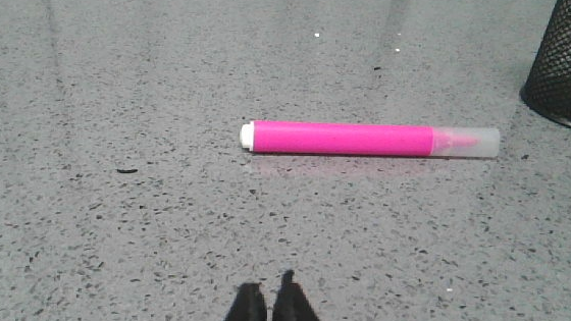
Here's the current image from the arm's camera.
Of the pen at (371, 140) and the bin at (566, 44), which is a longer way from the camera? bin
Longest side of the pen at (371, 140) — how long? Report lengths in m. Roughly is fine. 0.13
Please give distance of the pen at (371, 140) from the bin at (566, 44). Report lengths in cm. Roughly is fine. 15
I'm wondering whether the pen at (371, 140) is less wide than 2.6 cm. yes
